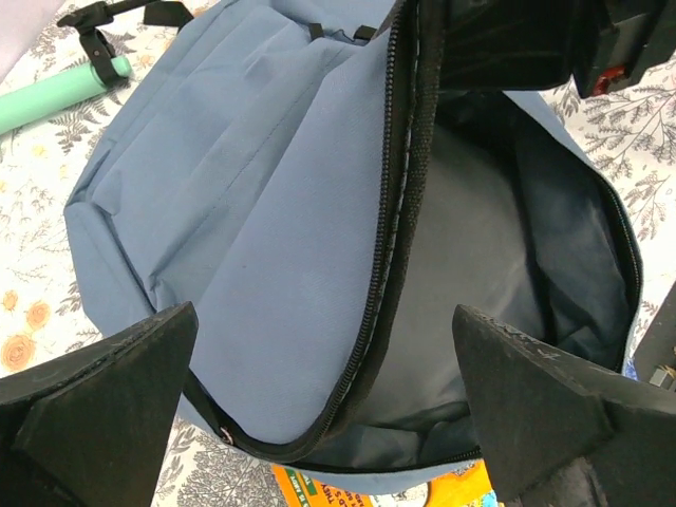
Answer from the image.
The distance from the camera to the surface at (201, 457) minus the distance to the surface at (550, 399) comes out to 301 mm.
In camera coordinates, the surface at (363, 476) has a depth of 239 mm.
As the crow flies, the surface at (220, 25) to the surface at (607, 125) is 357 mm.
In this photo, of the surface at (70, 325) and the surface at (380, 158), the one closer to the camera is the surface at (380, 158).
